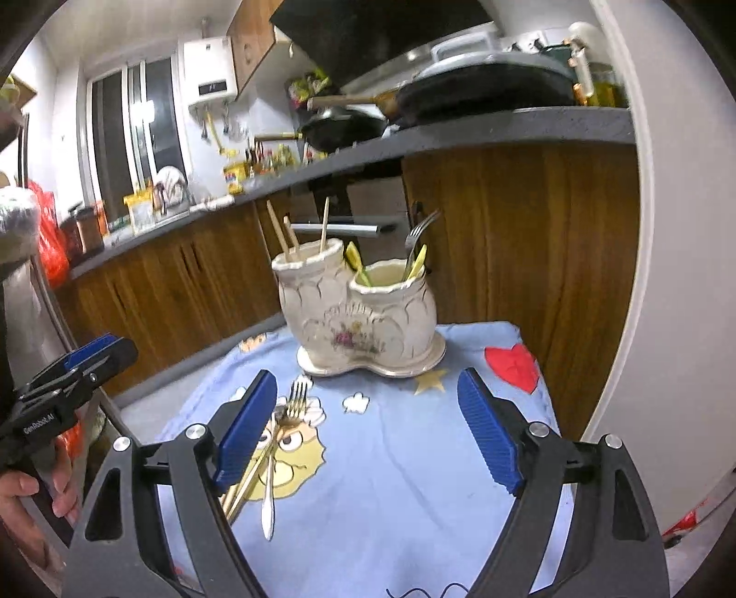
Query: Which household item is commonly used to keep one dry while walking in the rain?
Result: An umbrella
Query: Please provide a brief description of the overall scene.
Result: The photograph shows a kitchen with wooden cabinets, a long worktop and a window at the far left. In the foreground, a cloth-covered surface holds a two-part ceramic container and several loose eating utensils. Parts of a gripper are visible at the lower edge of the image.
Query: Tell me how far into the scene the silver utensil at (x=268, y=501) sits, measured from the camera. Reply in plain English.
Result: It's 19.2 cm away.
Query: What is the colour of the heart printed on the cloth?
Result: The heart is red.
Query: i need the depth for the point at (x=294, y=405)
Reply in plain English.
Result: 30.8 cm, roughly.
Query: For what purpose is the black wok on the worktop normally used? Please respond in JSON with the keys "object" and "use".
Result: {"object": "wok", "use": "cooking food, such as by stir-frying"}
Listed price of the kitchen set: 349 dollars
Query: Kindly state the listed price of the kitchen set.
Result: 349 dollars
